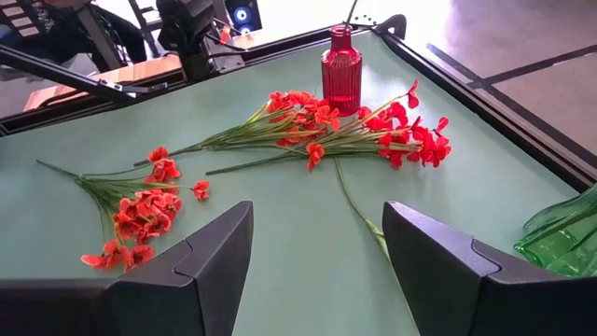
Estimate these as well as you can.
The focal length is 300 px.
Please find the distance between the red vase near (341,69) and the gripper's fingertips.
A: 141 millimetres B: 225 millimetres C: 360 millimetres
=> C: 360 millimetres
